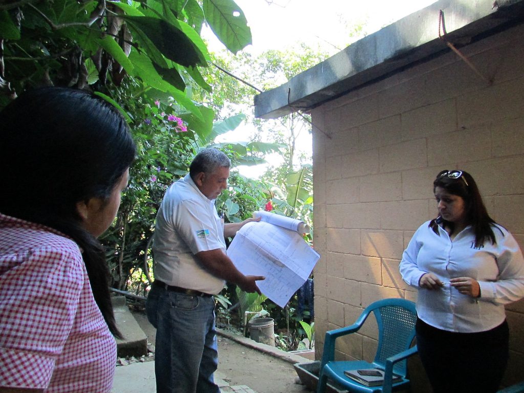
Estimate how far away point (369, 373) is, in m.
2.635
